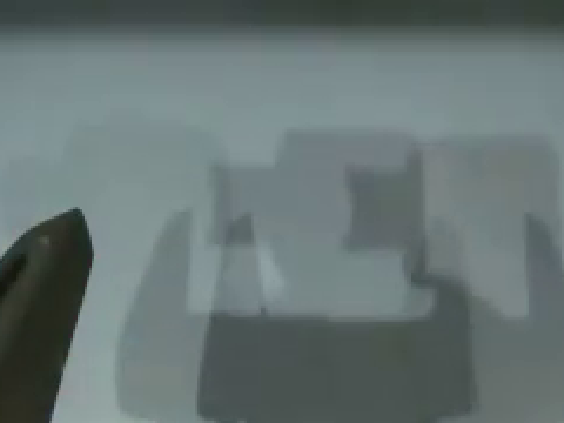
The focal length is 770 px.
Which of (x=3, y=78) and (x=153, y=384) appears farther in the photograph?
(x=3, y=78)

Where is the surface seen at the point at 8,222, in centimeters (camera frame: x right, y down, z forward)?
(-8.2, 0.4, 23.6)

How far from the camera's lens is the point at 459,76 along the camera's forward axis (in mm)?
244

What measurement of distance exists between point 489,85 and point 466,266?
6.1 cm

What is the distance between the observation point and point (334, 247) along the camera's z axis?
8.89 inches

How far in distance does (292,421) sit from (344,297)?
1.52 inches

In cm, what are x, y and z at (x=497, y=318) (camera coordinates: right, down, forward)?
(6.2, 3.1, 21.4)

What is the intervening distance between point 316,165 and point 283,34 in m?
0.048

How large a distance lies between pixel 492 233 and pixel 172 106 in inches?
4.20

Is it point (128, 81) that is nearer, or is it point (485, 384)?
point (485, 384)

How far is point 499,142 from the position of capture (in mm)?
235

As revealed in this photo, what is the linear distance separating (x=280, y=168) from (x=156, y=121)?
0.140 ft

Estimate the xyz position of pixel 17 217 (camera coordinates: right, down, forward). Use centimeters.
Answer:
(-7.9, 0.2, 23.7)

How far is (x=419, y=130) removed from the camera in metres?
0.238

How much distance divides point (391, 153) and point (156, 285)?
8.1 cm

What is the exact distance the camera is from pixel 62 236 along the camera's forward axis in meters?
0.117

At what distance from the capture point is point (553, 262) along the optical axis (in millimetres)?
219

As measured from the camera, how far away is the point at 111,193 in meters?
0.237

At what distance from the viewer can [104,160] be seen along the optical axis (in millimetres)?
242

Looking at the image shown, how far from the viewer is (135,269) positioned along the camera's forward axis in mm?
228
